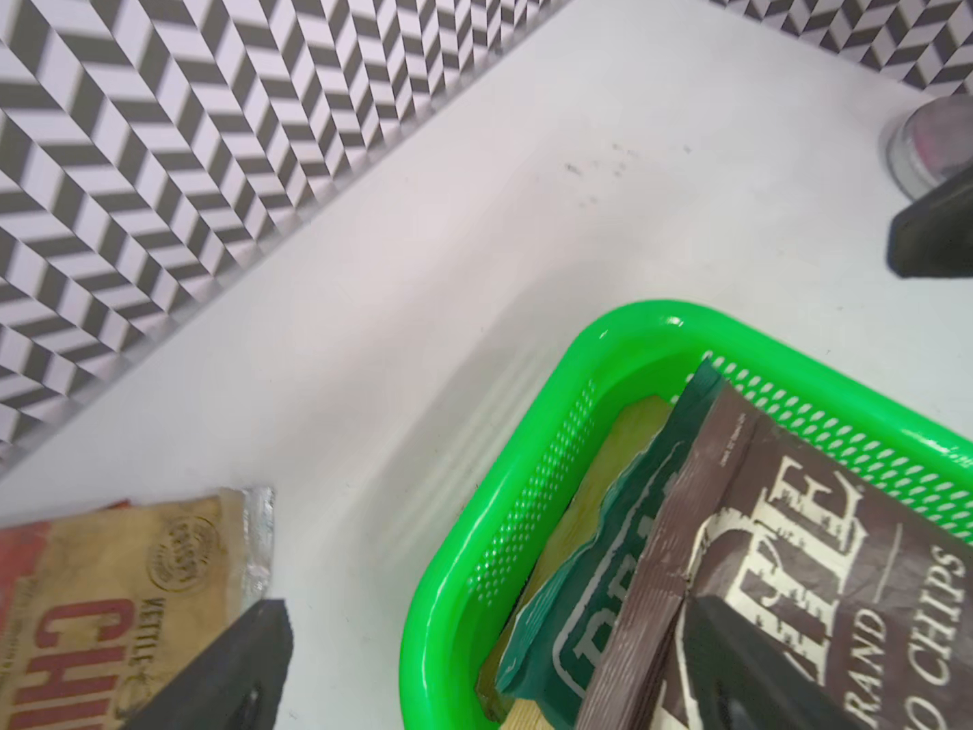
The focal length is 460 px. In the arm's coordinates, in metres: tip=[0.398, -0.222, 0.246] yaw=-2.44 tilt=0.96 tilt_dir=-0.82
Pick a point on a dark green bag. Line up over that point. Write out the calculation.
Dark green bag: pixel (608, 549)
Spot straight below the gripper: (483, 606)
Gap right in the image ~ 0.063 m
Gap up in the image ~ 0.024 m
Image right, in the arm's axes = (cos(yaw), sin(yaw)) = (cos(-2.44), sin(-2.44)) = (-0.764, -0.645)
Image up, in the arm's axes = (-sin(yaw), cos(yaw)) = (0.645, -0.764)
Move = gap right * image right + gap up * image up = 0.063 * (-0.764, -0.645) + 0.024 * (0.645, -0.764) = (-0.033, -0.059) m
Target = tip + move = (0.398, -0.222) + (-0.033, -0.059) = (0.365, -0.281) m
Distance to move = sqrt((-0.033)**2 + (-0.059)**2) = 0.068 m
Lined up before the move (within 0.02 m)? 0.068 >= 0.02, so no
